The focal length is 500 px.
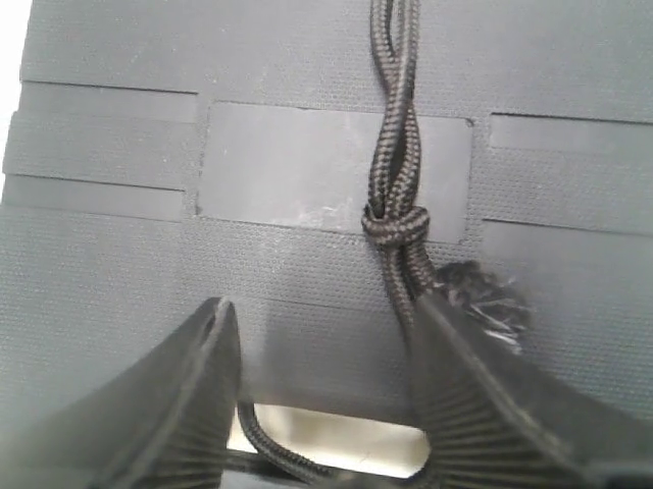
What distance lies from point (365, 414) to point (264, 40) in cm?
13.7

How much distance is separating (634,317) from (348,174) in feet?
0.333

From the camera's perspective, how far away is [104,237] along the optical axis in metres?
0.185

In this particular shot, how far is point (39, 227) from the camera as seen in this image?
18.9cm

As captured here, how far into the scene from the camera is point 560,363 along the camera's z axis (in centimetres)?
16.0

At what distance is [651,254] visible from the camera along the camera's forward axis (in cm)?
16.1

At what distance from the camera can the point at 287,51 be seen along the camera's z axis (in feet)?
0.606

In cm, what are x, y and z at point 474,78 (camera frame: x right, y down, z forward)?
(5.2, -5.0, 17.6)

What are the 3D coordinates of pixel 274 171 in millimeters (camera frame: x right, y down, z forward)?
(-18, -18, 180)

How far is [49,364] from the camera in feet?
0.600

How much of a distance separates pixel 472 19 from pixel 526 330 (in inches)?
4.25

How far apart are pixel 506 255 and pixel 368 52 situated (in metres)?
0.086

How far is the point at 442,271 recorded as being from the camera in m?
0.167

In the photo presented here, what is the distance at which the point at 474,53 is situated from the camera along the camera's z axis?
17.7 cm

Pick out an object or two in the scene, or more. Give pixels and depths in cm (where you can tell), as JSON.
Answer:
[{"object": "frayed grey tuft", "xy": [485, 304], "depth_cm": 16.3}, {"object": "knot", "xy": [397, 223], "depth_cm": 16.6}, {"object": "handle cutout", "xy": [327, 443]}]
